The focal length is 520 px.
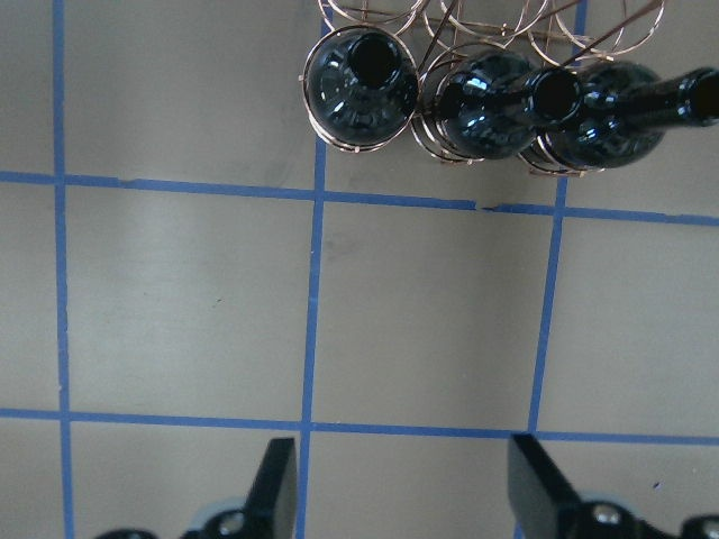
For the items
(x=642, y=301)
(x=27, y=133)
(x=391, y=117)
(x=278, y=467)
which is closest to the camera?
(x=278, y=467)

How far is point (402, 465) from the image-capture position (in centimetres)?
55.0

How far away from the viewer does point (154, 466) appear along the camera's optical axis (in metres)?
0.539

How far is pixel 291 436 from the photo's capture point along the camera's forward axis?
0.538 metres

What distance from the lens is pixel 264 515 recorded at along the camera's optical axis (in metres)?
0.112

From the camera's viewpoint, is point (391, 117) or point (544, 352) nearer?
point (391, 117)

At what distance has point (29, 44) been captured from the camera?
467 millimetres

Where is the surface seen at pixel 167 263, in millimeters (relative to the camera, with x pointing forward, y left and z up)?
(505, 193, 3)

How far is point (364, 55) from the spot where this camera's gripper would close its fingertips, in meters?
0.177

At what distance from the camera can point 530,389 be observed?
54.2cm

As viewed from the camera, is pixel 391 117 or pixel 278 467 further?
pixel 391 117

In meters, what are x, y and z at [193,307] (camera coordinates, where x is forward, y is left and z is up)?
(0.513, 0.170, -0.041)

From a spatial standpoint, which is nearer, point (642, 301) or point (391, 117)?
point (391, 117)

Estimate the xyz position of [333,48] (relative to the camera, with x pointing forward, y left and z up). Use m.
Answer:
(0.327, 0.021, 0.137)

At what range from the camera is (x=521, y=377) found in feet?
1.771

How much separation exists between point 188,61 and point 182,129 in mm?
62

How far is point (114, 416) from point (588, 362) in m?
0.491

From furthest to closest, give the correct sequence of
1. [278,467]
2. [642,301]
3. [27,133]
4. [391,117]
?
[642,301] → [27,133] → [391,117] → [278,467]

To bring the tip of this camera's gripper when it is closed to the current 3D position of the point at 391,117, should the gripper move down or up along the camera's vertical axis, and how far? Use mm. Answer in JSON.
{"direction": "up", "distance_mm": 153}

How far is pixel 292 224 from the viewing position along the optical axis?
0.504 metres

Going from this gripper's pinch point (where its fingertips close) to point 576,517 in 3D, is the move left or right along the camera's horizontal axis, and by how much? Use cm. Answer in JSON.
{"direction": "right", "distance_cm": 3.4}

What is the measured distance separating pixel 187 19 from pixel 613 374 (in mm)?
546

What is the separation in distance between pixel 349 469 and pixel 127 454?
0.231 m

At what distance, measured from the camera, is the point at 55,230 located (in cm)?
49.5

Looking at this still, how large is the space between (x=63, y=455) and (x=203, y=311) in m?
0.214

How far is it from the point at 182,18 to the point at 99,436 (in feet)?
1.372

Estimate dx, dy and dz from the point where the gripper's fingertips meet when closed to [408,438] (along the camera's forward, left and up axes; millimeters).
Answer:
(386, -33, -121)
